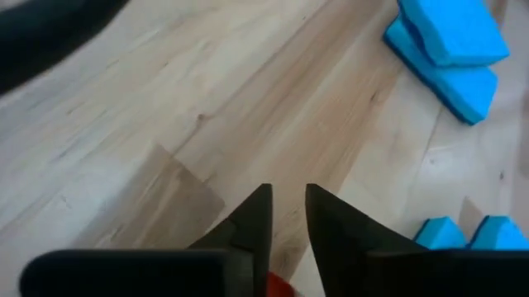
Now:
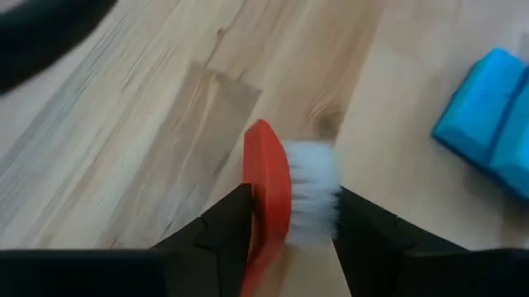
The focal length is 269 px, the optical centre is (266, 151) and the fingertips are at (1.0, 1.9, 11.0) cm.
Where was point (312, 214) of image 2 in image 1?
out of view
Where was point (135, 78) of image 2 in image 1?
[83, 144]
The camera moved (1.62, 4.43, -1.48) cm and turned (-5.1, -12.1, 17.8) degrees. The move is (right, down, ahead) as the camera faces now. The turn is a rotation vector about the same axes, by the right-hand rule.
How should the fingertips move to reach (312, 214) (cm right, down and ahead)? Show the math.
Match in image 1: out of view, so can't triangulate
Depth by eye ~ 9.0 cm
Right of the camera = (x - centre x) * depth / focal length = (312 - 266) * 9.0 / 269 = 1.5 cm
Down from the camera = (y - centre y) * depth / focal length = (214 - 151) * 9.0 / 269 = 2.1 cm
Offset = (right, down, depth) - fingertips = (1.5, 2.1, 9.0) - (1.0, 1.9, 11.0) = (0.5, 0.2, -2.0) cm
If I closed now, would that point be between the fingertips? yes
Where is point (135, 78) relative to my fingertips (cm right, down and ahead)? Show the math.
Match in image 1: (83, 144)
Lens distortion: small
Without the rotation = (83, 144) rotated by (5.1, 12.1, -17.8) degrees = (158, 164)
Shift in y = 164 - 78 = 86 px
Pixels from centre = 164 - 151 = 13 px
Depth = (focal length * move down - pixels from centre * move ahead) / shift = (269 * 4.43 - 13 * (-1.48)) / 86 = (1191.67 - (-19.24)) / 86 = 1210.91 / 86 = 14.1 cm
Right of the camera = (x - centre x) * depth / focal length = (135 - 266) * 14.1 / 269 = -6.9 cm
Down from the camera = (y - centre y) * depth / focal length = (78 - 151) * 14.1 / 269 = -3.8 cm
Offset = (right, down, depth) - fingertips = (-6.9, -3.8, 14.1) - (1.0, 1.9, 11.0) = (-7.9, -5.7, 3.1) cm
If I closed now, would that point be between the fingertips? no
